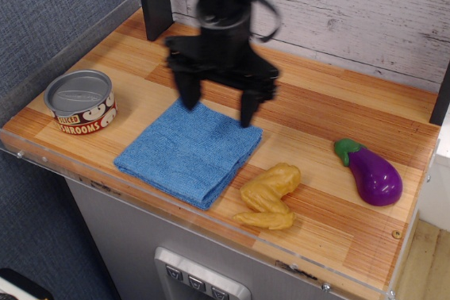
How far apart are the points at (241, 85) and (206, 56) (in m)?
0.040
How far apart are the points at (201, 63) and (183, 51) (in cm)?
2.2
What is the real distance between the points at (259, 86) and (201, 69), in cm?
5.4
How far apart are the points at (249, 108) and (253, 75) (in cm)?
3.1
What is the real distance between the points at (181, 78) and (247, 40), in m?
0.065
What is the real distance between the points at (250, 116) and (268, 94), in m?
0.029
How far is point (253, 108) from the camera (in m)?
0.410
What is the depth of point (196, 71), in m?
0.415
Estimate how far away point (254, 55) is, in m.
0.394
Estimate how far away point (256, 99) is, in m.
0.401
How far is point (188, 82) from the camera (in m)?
0.423
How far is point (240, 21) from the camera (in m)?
0.354
